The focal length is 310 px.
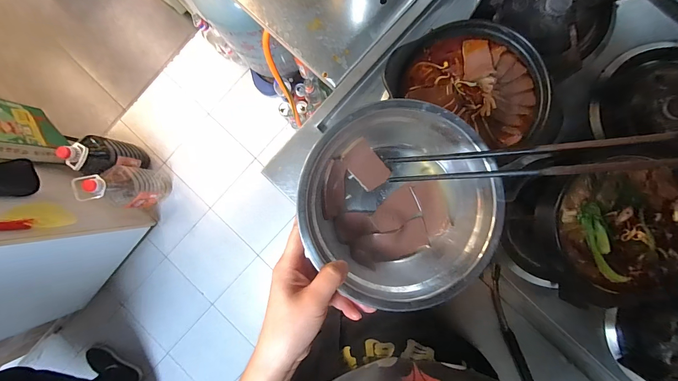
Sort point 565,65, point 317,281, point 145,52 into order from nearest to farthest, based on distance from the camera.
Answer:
point 317,281 < point 565,65 < point 145,52

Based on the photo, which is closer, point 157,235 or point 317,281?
point 317,281

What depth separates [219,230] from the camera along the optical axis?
1.357 m

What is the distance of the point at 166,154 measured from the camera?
1.360 m

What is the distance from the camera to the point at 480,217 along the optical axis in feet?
1.017

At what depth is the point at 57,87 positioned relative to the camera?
1549 millimetres

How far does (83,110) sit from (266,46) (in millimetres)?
1328

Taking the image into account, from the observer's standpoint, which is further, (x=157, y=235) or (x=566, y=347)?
(x=157, y=235)

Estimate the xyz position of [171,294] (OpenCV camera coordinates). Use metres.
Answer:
(-0.722, 0.447, 1.335)

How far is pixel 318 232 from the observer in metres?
0.301

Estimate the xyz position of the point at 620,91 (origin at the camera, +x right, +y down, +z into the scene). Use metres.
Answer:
(0.437, -0.155, 0.482)

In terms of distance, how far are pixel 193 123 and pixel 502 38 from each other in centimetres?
127.8

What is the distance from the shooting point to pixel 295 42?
557 millimetres

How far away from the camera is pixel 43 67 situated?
5.247 ft

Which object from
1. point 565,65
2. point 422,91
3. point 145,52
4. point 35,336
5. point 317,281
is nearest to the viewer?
point 317,281

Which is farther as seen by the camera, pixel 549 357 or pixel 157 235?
pixel 157 235

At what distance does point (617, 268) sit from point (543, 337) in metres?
0.203

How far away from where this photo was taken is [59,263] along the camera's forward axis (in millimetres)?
1074

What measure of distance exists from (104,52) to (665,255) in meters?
2.162

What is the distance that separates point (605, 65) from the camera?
0.518 m

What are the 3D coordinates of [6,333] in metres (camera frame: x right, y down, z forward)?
(-1.124, 0.483, 1.049)

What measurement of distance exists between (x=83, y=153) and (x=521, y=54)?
52.72 inches

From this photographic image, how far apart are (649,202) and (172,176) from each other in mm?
1477
